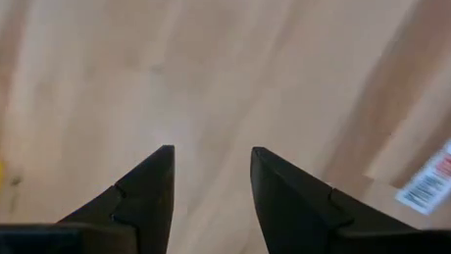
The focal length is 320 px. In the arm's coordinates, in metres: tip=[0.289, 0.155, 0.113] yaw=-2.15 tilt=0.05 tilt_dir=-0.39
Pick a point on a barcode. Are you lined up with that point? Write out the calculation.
Barcode: pixel (440, 176)
Spot straight below the gripper: (206, 89)
Offset right in the picture ≈ 0.186 m
Offset up in the picture ≈ -0.073 m
Picture right, in the arm's axes = (cos(yaw), sin(yaw)) = (cos(-2.15), sin(-2.15)) = (-0.547, -0.837)
Picture up, in the arm's axes = (-sin(yaw), cos(yaw)) = (0.837, -0.547)
Move = offset right × picture right + offset up × picture up = 0.186 × (-0.547, -0.837) + (-0.073) × (0.837, -0.547) = (-0.163, -0.116) m
Target = tip + move = (0.289, 0.155) + (-0.163, -0.116) = (0.126, 0.039) m
Length of the move = √((-0.163)² + (-0.116)²) = 0.200 m
Lined up (within 0.02 m)? 0.200 ≥ 0.02, so no
